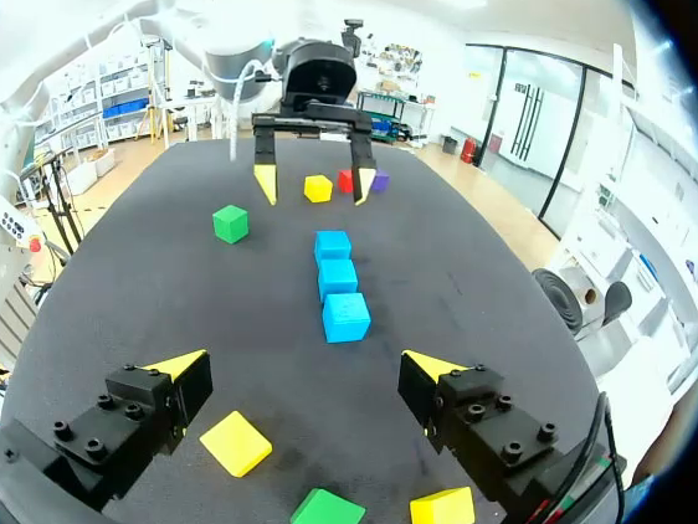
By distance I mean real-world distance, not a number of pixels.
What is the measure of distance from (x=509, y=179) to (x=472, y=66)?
2248 millimetres

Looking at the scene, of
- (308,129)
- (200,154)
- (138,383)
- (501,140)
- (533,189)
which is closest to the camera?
(138,383)

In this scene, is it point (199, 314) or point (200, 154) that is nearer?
point (199, 314)

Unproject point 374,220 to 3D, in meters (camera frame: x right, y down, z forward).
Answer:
(0.037, -0.059, 0.373)

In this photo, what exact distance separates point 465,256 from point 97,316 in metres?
0.452

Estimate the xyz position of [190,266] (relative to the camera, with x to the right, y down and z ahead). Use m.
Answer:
(-0.165, 0.005, 0.240)

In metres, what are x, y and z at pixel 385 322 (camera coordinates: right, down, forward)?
(0.035, 0.056, 0.238)

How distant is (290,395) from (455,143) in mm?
5040

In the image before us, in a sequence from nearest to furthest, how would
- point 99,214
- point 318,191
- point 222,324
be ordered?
point 222,324 → point 318,191 → point 99,214

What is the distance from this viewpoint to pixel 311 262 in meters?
0.280

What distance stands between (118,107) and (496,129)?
6.291 meters

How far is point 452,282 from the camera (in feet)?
0.989

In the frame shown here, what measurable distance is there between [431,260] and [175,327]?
0.972ft

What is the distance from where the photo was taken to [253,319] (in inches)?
8.32

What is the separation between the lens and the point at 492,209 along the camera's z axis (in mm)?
2702

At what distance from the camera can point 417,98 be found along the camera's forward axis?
13.108 feet

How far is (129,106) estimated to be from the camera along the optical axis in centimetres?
250.2

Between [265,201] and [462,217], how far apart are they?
0.341 metres

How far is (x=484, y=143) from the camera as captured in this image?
380.7cm

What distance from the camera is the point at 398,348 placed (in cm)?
21.8

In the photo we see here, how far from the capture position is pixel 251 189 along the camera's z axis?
385mm

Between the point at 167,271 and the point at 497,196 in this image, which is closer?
the point at 167,271
